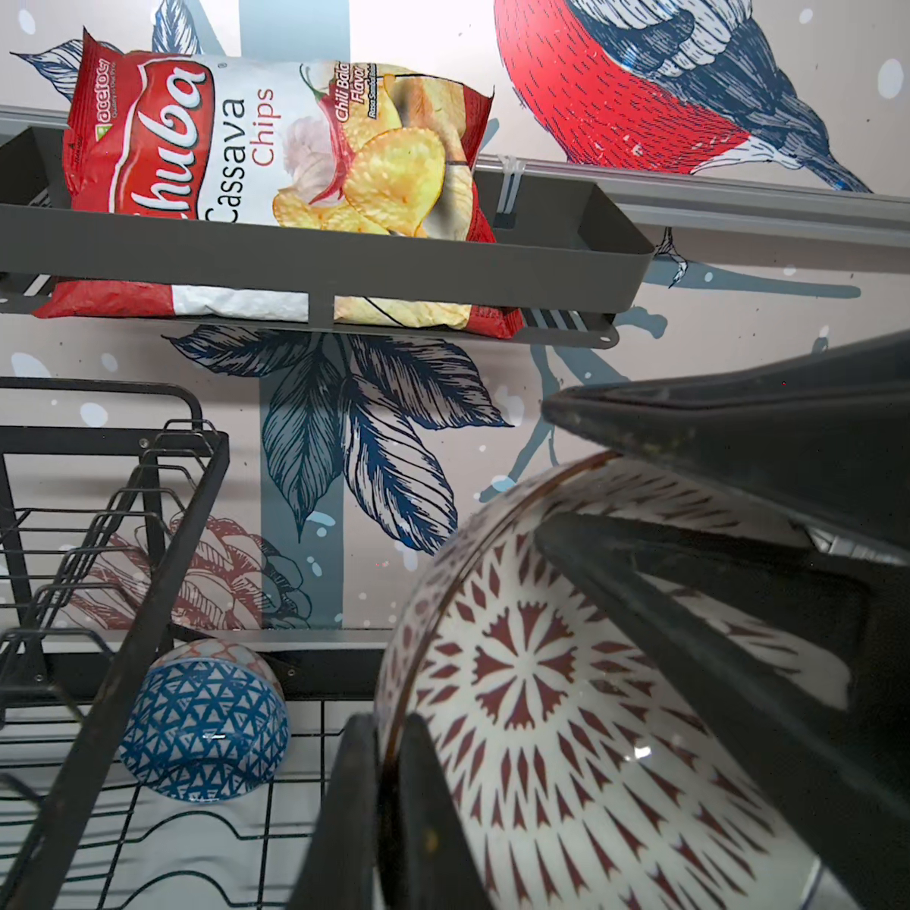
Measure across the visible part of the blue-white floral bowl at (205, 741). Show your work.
Physical span ≈ 10.8 cm
Edges: (185, 800), (237, 644)
Span in the image = √((237 − 185)² + (800 − 644)²) = 164 px
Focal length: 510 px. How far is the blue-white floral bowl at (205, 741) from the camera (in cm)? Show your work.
Distance = focal length × physical span ÷ span in the image = 510 × 10.8 ÷ 164 = 33.6 cm
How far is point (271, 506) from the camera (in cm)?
52.5
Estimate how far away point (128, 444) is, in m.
0.33
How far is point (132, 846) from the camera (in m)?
0.32
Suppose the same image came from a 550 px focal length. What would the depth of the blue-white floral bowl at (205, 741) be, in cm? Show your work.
Distance = focal length × physical span ÷ span in the image = 550 × 10.8 ÷ 164 = 36.2 cm
